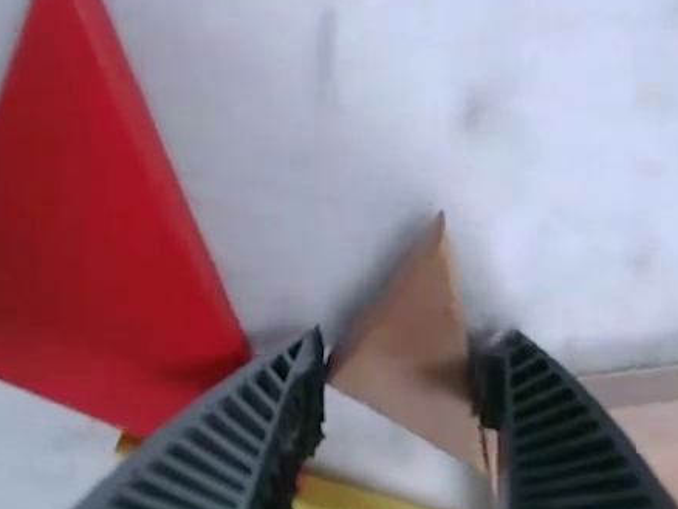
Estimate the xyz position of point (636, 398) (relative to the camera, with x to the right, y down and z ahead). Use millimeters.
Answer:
(54, 26, 126)

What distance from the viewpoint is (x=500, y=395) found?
0.112m

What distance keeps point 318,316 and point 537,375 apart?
0.039 m

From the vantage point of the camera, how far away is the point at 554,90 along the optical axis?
0.337 feet

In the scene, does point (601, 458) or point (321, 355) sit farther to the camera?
point (321, 355)

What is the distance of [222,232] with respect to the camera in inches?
4.62

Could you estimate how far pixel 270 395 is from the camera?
11.0 centimetres

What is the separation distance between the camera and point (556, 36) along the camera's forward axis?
0.099m

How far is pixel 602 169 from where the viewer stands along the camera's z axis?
108 mm

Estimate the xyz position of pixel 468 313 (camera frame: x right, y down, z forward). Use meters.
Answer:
(0.022, 0.010, 0.121)

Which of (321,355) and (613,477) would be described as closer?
(613,477)

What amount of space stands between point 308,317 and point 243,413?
2.6 centimetres

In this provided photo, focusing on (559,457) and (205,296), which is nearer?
(559,457)

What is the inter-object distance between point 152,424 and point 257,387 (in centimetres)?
2.7

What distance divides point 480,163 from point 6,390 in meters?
0.098

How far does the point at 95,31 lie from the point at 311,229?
4.4 centimetres

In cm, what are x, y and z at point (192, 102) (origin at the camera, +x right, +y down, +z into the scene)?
(-2.2, -2.3, 10.7)

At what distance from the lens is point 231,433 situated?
10.0 cm

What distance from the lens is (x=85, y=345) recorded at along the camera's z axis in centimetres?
12.1

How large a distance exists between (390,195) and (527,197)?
0.86 inches

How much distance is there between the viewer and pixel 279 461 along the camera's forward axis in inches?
3.98
